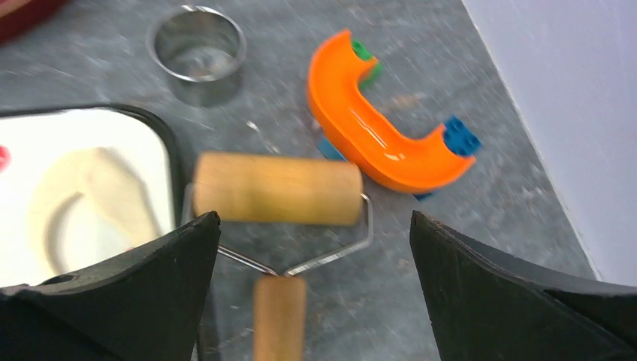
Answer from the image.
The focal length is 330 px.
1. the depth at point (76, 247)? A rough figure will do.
181 millimeters
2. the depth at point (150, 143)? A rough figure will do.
201 millimeters
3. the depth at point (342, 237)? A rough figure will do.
219 millimeters
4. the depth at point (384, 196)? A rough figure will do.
235 millimeters
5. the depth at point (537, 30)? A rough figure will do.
293 millimeters
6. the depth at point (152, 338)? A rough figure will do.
90 millimeters
